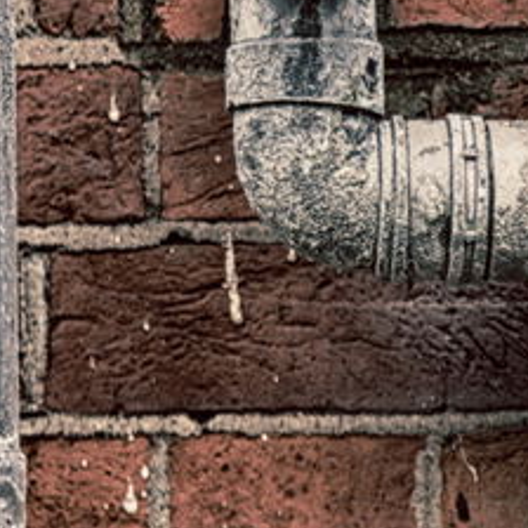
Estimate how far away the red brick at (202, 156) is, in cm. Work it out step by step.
Edge pixels: (195, 74), (203, 220)
Physical size: about 8.6 cm
Size in pixels = sqrt((203 - 195)^2 + (220 - 74)^2) = 146 px
Focal length: about 3610 px
Distance from the camera = focal length * physical size / size in pixels = 3610 * 8.6 / 146 = 212.6 cm
